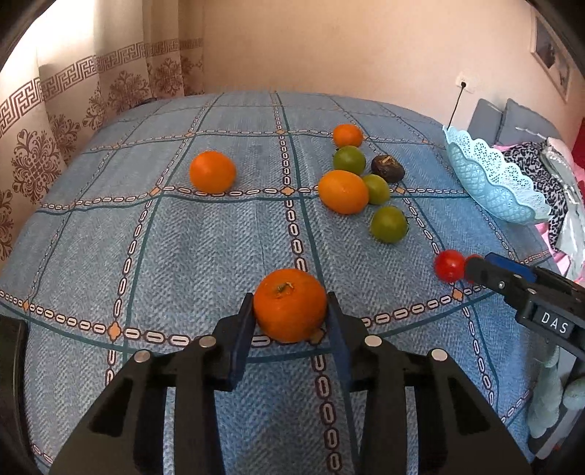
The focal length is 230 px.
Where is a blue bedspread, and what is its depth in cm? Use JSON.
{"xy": [127, 259], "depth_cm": 13.6}
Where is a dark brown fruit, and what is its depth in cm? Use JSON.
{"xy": [384, 165], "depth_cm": 21.9}
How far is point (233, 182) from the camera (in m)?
0.19
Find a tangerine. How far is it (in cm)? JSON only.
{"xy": [289, 297], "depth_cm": 10.0}
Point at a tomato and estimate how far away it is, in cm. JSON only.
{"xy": [449, 262], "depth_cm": 14.1}
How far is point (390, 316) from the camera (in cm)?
13.4
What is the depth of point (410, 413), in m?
0.09
